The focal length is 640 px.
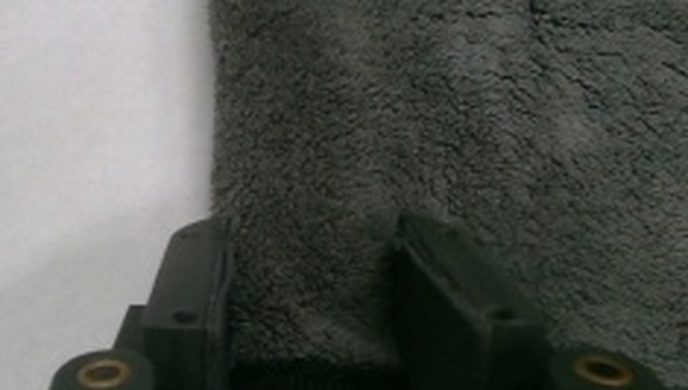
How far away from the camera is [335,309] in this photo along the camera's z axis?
0.321 feet

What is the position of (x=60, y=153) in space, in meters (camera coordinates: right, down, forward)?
(-0.056, -0.008, 0.119)

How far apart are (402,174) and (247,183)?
27 millimetres

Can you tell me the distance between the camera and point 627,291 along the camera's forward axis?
0.379ft

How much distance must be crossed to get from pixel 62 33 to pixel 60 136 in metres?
0.025

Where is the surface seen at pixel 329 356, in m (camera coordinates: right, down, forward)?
(-0.002, 0.024, 0.094)

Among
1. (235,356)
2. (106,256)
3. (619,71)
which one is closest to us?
(235,356)

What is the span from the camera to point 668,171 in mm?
132

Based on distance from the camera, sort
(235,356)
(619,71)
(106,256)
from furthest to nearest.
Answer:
(619,71) > (106,256) > (235,356)

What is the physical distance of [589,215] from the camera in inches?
4.79

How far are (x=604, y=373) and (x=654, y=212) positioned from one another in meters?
0.062

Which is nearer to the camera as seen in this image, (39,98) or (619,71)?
(39,98)

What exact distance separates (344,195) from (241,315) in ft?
0.088

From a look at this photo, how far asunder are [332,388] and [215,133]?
0.055 meters

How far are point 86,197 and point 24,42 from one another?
0.125 ft

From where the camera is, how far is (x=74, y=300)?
108 mm

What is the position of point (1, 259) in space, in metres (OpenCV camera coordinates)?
(-0.062, 0.011, 0.107)

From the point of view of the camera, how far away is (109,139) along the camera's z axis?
124mm

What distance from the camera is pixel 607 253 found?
0.118 meters

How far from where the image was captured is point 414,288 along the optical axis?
0.091 metres

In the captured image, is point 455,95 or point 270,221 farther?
point 455,95

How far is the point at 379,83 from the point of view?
0.401 ft
